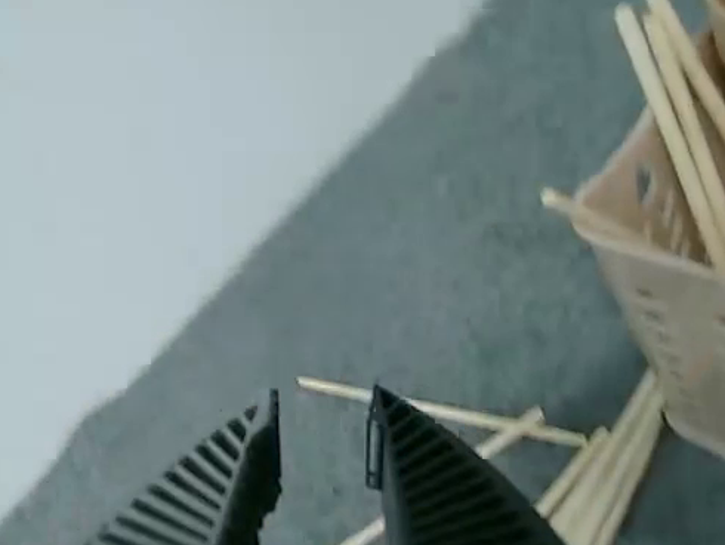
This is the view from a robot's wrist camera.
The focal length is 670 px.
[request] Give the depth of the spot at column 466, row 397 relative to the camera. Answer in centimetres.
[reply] ~34.3 cm
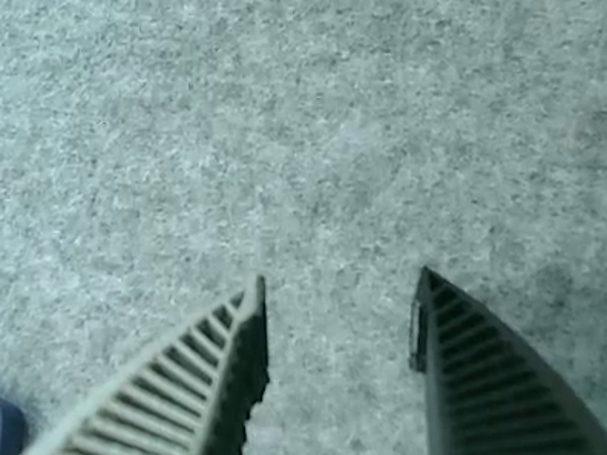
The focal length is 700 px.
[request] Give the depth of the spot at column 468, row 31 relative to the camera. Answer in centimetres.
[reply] ~18.1 cm
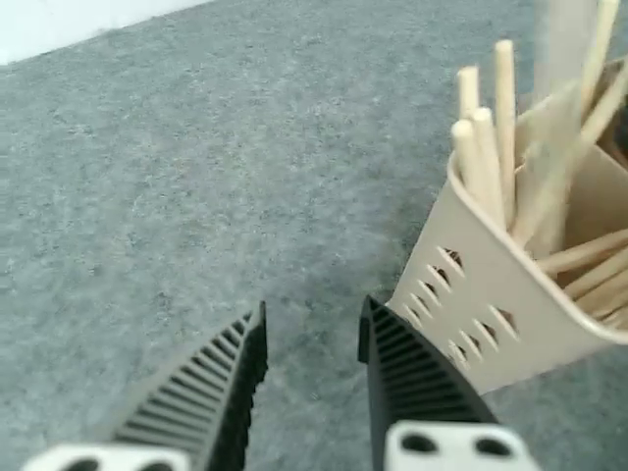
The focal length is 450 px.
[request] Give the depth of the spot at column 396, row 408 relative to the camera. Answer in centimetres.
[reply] ~8.7 cm
